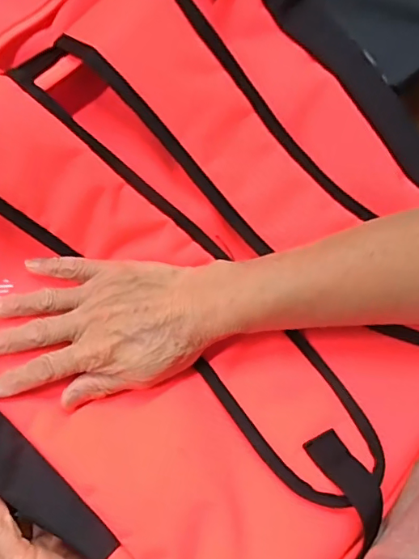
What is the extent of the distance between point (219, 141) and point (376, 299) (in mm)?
160

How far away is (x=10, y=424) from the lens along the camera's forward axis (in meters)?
0.32

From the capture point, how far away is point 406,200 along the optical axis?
15.86 inches

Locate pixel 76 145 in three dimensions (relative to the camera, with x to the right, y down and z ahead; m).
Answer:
(-0.091, -0.086, 0.337)

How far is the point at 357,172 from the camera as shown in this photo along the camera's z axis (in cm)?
40.5

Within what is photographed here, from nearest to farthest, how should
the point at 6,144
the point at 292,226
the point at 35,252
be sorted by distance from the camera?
1. the point at 6,144
2. the point at 35,252
3. the point at 292,226

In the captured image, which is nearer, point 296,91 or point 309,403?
point 309,403

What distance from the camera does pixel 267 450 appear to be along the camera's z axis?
32.6 cm

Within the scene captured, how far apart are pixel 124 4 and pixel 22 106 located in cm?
10.6

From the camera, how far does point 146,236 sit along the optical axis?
0.37 meters

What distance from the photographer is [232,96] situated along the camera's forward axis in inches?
14.98

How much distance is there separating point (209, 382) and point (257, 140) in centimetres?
18.3

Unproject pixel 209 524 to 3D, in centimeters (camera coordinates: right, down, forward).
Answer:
(0.0, 16.3, 30.1)

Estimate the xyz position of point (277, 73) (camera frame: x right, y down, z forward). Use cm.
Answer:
(4.8, -15.1, 41.0)

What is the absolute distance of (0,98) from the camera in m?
0.33

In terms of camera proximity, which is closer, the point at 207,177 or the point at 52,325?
the point at 52,325

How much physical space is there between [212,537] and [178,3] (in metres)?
0.36

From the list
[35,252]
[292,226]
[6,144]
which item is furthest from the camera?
[292,226]

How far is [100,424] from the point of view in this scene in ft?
1.07

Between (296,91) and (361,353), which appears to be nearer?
(361,353)

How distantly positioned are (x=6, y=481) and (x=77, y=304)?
129 millimetres

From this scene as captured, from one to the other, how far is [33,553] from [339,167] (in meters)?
0.35

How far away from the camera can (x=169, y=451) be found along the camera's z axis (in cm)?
31.9
